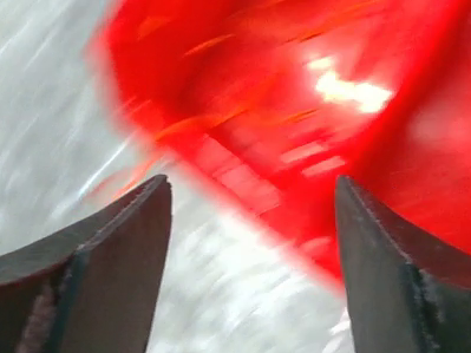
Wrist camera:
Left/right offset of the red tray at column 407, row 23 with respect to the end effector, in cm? right 7.6 cm
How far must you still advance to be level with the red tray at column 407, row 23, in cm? 11.6 cm
